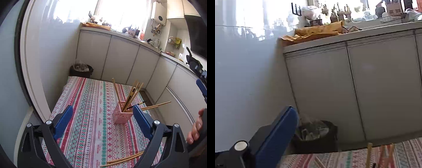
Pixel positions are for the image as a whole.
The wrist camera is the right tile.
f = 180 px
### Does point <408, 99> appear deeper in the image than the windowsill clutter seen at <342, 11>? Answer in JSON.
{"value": false}

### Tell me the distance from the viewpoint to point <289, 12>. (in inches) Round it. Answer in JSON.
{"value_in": 50}

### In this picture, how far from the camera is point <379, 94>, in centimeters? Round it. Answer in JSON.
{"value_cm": 103}

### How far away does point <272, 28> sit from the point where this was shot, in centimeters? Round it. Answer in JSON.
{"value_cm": 103}

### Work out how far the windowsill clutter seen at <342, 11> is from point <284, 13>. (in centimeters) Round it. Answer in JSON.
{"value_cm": 61}

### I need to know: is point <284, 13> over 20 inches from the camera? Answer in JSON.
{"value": true}

